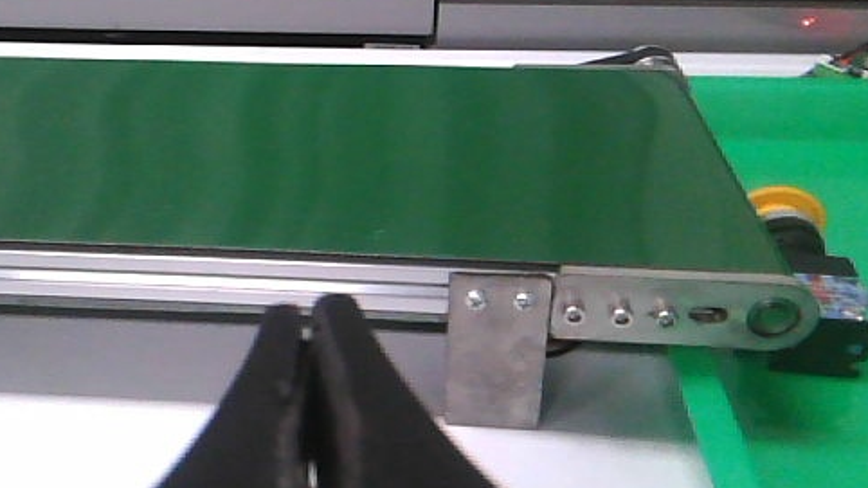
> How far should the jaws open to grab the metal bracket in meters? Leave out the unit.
0.033
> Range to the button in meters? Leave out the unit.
0.364
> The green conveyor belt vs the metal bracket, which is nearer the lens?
metal bracket
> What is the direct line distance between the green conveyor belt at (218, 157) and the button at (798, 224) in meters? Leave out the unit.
0.239
